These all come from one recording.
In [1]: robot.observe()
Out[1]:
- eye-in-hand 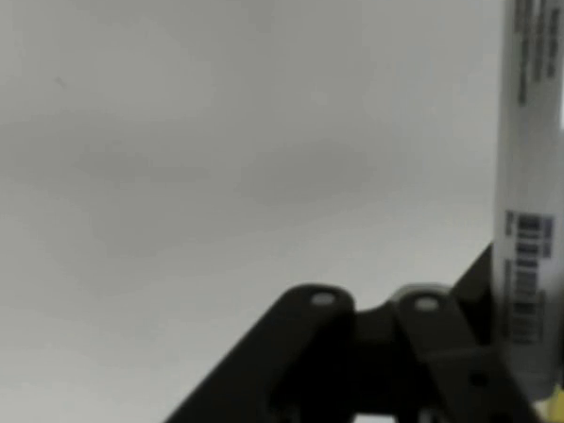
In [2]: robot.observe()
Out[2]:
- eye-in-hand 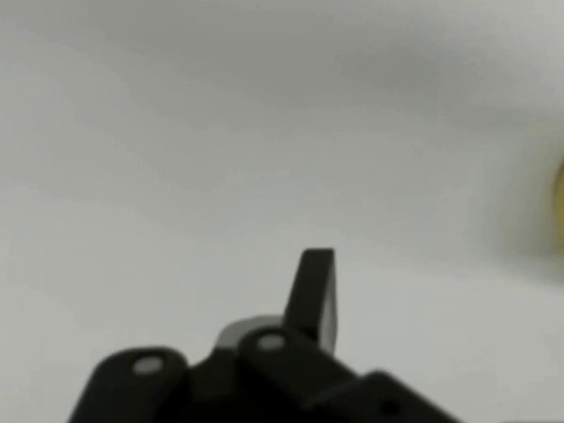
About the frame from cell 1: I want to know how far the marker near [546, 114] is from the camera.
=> Approximately 115 millimetres.
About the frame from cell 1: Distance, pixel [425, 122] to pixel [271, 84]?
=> About 57 millimetres.
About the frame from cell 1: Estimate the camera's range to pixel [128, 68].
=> Roughly 237 millimetres from the viewpoint.
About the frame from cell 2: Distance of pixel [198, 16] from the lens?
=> Roughly 257 millimetres.
